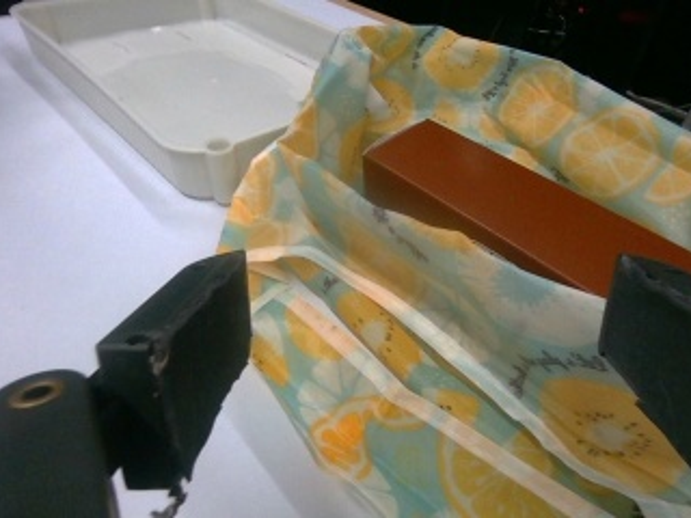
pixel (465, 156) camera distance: 0.229m
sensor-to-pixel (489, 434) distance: 0.162m
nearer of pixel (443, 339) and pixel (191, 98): pixel (443, 339)
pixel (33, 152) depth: 0.327m
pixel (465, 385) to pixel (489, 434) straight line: 0.020m
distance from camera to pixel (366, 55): 0.242m
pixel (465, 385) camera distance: 0.175m
